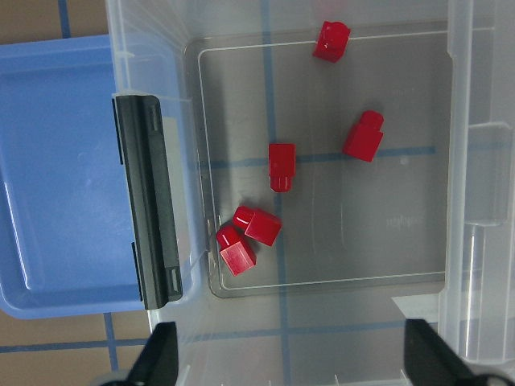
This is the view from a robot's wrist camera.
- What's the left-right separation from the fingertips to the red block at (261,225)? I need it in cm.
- Roughly 1.2 cm left for the red block at (261,225).
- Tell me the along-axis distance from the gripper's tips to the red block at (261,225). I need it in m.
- 0.280 m ahead.
